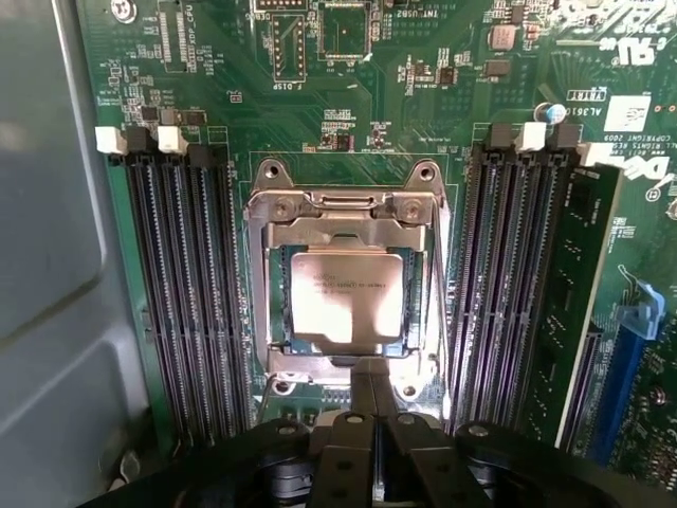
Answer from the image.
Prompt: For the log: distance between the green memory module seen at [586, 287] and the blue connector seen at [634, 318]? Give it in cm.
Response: 4.7 centimeters

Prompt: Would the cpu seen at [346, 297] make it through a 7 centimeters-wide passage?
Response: Yes

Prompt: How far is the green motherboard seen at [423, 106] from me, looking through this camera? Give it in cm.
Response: 14.3 centimeters

